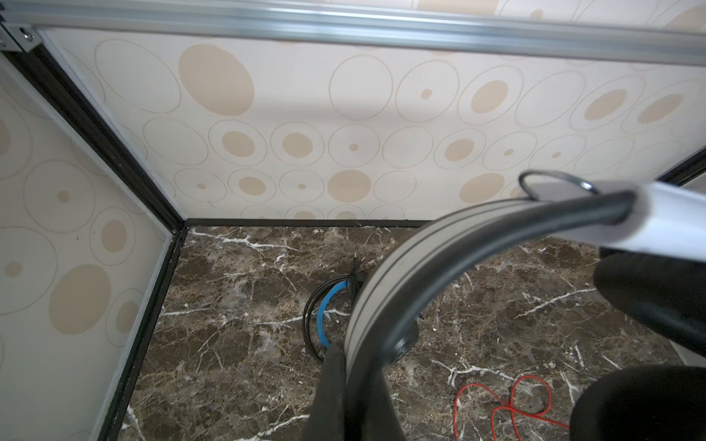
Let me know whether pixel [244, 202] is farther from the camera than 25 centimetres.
Yes.

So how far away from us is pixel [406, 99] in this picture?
42.1 centimetres, roughly.

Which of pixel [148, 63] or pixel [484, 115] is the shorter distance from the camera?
Pixel [148, 63] is the nearer one.

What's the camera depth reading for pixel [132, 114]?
Approximately 41.1 centimetres.

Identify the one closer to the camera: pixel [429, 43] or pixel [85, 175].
Pixel [429, 43] is nearer the lens.

